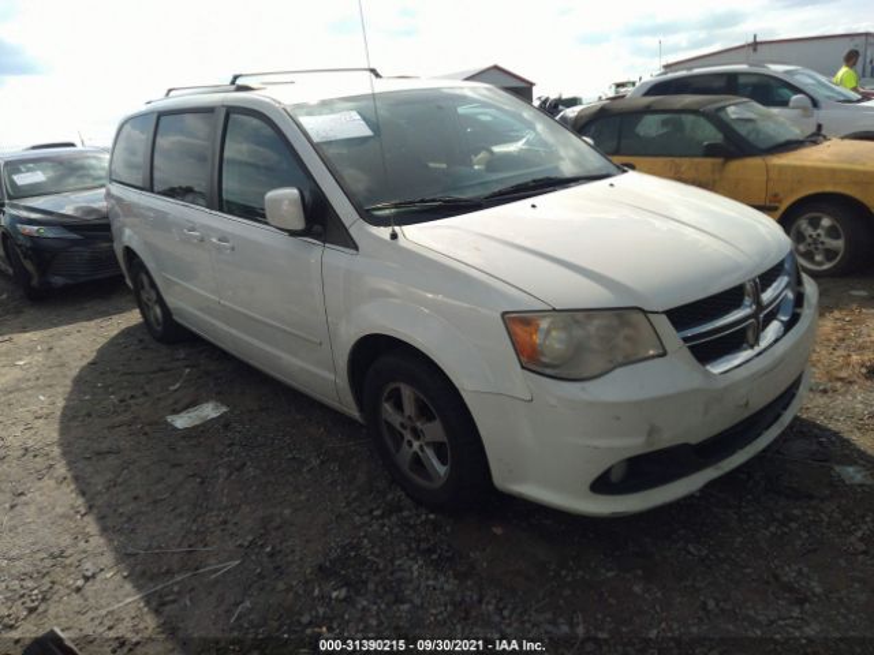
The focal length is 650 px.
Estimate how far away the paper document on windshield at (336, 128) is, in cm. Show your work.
Endpoints: (298, 116), (373, 134)
Physical span: about 35.5 cm
Span in the image = sqrt((373 - 298)^2 + (134 - 116)^2) = 77 px
Distance from the camera = focal length * physical span / span in the image = 650 * 35.5 / 77 = 299.7 cm
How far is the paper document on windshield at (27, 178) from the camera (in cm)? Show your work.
Endpoints: (14, 180), (45, 175)
Physical span: about 36.2 cm
Span in the image = sqrt((45 - 14)^2 + (180 - 175)^2) = 31 px
Distance from the camera = focal length * physical span / span in the image = 650 * 36.2 / 31 = 759.0 cm
